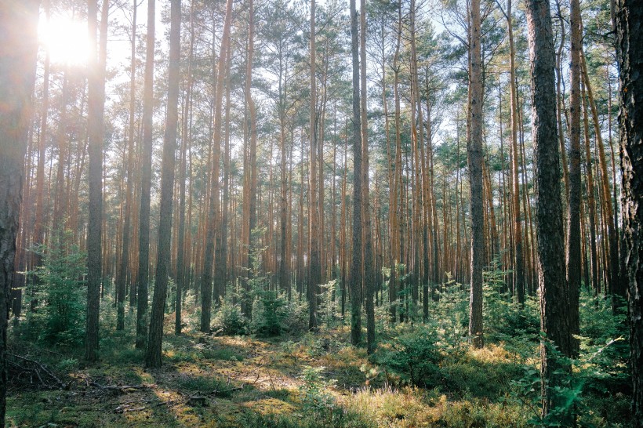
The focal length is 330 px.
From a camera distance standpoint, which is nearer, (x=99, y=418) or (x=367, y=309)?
(x=99, y=418)

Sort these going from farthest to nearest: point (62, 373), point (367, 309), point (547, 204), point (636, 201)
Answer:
point (367, 309), point (62, 373), point (547, 204), point (636, 201)

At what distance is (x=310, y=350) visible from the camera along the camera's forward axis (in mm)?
10242

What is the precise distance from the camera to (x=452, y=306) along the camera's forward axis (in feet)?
44.7

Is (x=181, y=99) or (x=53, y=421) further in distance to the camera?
(x=181, y=99)

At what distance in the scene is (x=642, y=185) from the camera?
2.23 m

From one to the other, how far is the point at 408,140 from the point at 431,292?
9.95 metres

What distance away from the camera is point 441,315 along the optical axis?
13656 mm

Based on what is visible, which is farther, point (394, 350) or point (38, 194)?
point (38, 194)

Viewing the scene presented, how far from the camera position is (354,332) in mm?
10797

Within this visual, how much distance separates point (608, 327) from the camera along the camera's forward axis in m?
7.95

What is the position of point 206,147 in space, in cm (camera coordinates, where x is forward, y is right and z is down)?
(2338, -819, -473)

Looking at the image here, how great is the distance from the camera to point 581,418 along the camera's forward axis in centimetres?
407

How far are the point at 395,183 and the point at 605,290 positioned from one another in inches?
469

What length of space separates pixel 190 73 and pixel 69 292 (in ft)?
34.6

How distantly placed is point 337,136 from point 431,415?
20.0 m

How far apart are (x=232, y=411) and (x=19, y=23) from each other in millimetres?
5602

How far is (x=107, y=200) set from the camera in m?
29.5

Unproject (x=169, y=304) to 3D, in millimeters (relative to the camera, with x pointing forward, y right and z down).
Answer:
(19891, -9210, 5497)

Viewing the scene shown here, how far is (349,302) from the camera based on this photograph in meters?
20.5

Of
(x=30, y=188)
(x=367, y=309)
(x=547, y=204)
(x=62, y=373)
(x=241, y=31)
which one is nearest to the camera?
(x=547, y=204)

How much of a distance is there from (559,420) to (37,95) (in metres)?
24.0

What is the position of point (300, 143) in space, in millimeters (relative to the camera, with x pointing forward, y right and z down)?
(25531, -1619, -5468)
